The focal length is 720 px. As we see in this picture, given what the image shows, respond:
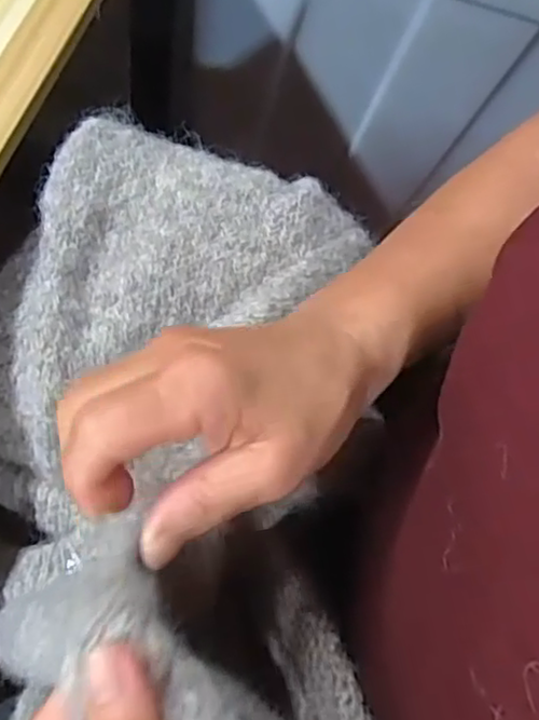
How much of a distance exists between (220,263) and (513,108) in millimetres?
368

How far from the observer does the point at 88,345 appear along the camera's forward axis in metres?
0.362

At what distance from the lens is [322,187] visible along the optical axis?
0.384 metres

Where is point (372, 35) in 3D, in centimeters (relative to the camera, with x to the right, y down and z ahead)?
(8.4, -27.0, 56.6)

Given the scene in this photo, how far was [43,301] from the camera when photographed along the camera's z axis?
0.354 metres

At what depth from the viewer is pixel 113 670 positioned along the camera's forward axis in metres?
0.211

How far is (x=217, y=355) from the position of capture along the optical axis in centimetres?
23.6

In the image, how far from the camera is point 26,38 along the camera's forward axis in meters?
0.382

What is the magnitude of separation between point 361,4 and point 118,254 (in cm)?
32.1

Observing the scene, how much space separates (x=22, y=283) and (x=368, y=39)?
0.365 m

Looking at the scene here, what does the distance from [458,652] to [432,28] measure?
472 millimetres

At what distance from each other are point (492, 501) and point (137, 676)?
0.371ft

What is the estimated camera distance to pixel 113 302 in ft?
1.179

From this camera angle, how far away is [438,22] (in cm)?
53.3

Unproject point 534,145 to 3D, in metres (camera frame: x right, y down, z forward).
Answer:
(0.116, -0.097, 0.316)

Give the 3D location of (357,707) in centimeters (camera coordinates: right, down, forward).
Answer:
(3.2, 12.8, 29.8)

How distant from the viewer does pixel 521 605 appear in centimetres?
20.9

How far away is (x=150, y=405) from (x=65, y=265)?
15.5cm
